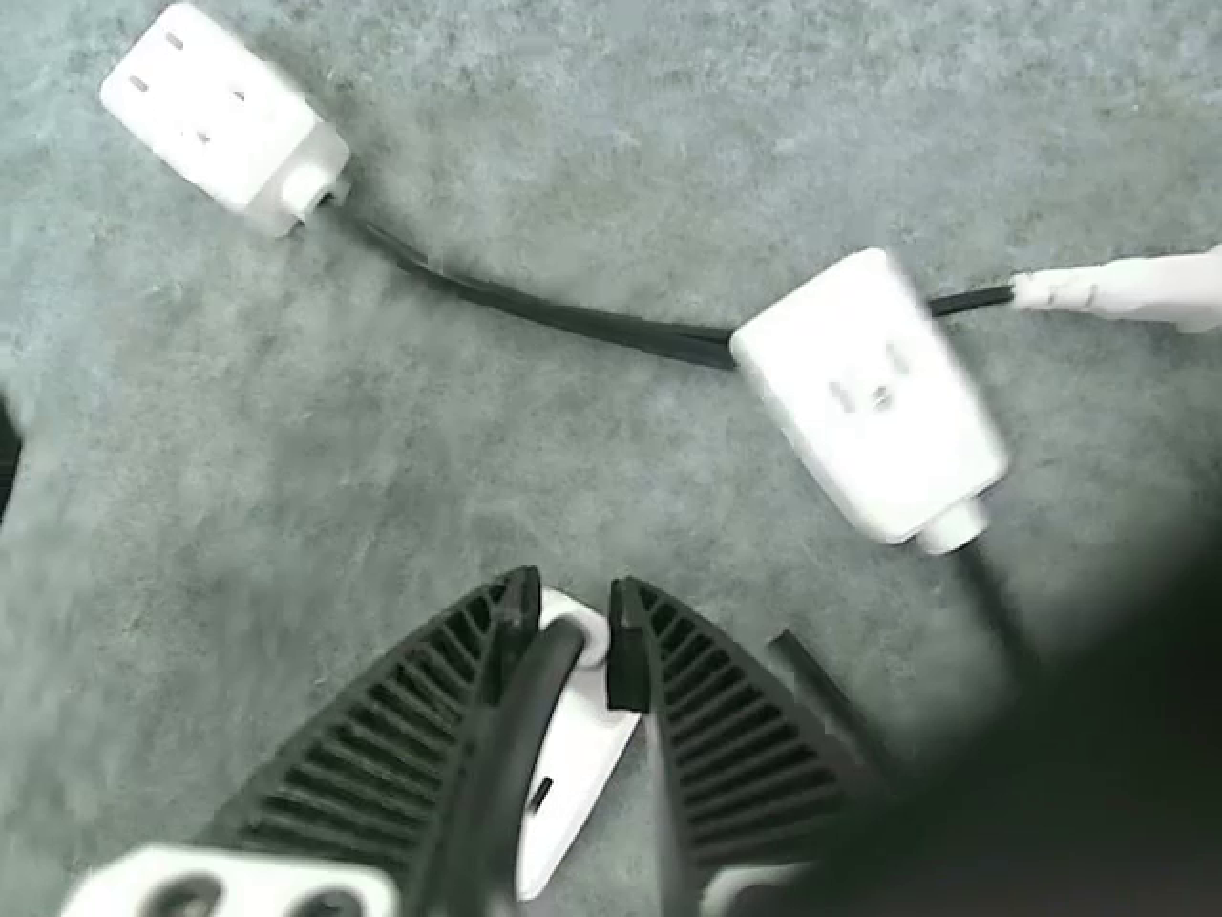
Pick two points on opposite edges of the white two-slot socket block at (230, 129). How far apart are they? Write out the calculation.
True size ~ 3.1 cm
Endpoints: (189, 180), (280, 70)
Apparent size = sqrt((280 - 189)**2 + (180 - 70)**2) = 143 px
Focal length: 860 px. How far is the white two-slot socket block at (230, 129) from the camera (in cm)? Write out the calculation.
Distance from the camera = focal length * true size / apparent size = 860 * 3.1 / 143 = 18.6 cm
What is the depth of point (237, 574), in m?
0.184
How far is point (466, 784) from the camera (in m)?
0.089
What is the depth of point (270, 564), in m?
0.184
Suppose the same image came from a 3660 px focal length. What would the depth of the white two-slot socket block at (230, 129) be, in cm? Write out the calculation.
Distance from the camera = focal length * true size / apparent size = 3660 * 3.1 / 143 = 79.3 cm
